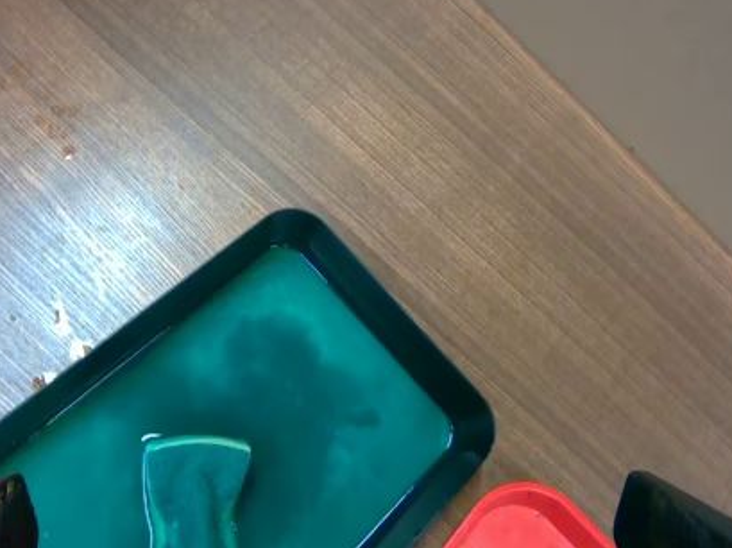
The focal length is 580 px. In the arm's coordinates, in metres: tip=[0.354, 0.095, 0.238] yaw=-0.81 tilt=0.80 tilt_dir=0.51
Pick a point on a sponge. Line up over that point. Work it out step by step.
Sponge: pixel (194, 462)
Going straight down, the gripper lands at: (221, 495)
Gap right in the picture ≈ -0.015 m
Gap up in the picture ≈ 0.016 m
Picture right, in the arm's axes = (cos(yaw), sin(yaw)) = (cos(-0.81), sin(-0.81)) = (0.689, -0.724)
Picture up, in the arm's axes = (-sin(yaw), cos(yaw)) = (0.724, 0.689)
Move = gap right × picture right + gap up × picture up = -0.015 × (0.689, -0.724) + 0.016 × (0.724, 0.689) = (0.001, 0.022) m
Target = tip + move = (0.354, 0.095) + (0.001, 0.022) = (0.355, 0.117) m
Length of the move = √(0.001² + 0.022²) = 0.022 m
Already lined up (within 0.02 m)? 0.022 ≥ 0.02, so no
